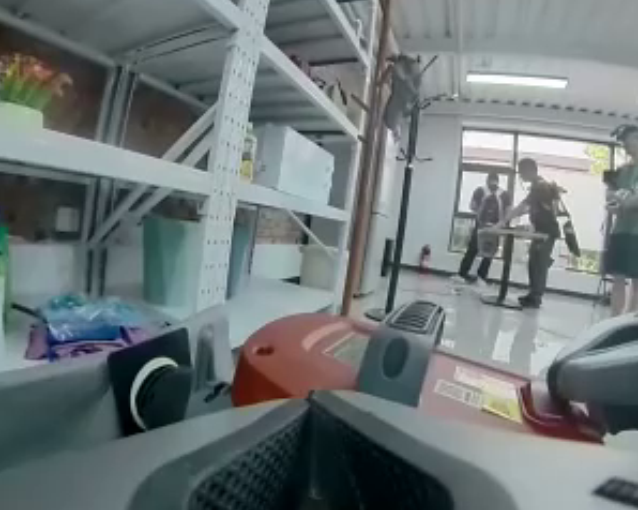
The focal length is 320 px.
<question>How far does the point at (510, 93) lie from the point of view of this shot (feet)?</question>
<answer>About 13.8 ft.</answer>
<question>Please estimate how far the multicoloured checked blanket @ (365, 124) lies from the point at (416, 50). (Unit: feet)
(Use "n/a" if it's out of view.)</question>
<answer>n/a</answer>
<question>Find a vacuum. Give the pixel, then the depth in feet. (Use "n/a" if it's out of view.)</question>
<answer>(311, 348), 0.7 ft</answer>
